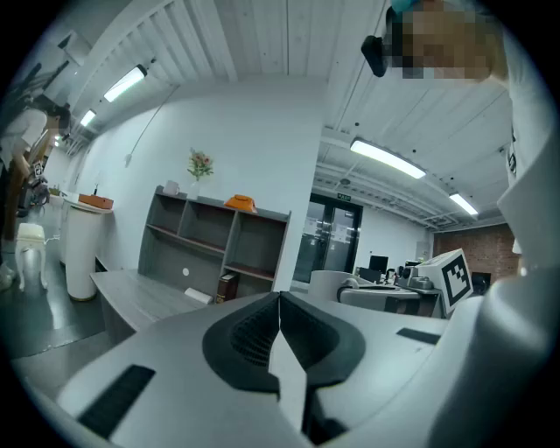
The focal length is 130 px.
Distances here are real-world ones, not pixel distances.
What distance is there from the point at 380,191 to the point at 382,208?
801mm

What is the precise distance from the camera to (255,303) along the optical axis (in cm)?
8.7

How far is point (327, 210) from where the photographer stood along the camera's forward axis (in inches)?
137.98

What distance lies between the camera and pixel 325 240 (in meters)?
3.404

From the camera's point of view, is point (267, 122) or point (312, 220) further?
point (312, 220)

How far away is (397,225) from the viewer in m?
3.343

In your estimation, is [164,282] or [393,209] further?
[393,209]

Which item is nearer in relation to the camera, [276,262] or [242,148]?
[276,262]

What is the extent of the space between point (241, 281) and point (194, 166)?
0.726m

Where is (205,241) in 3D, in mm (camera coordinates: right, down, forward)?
(-438, 100, 706)

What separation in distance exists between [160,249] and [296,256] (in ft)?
3.067

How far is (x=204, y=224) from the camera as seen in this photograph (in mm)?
754

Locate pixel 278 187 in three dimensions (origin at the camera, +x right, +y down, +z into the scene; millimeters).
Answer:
(-11, -225, 780)

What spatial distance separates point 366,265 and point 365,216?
1390 millimetres

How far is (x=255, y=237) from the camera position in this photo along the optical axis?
737mm

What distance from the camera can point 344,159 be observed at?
7.300 ft

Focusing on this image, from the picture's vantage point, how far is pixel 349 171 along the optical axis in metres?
2.346

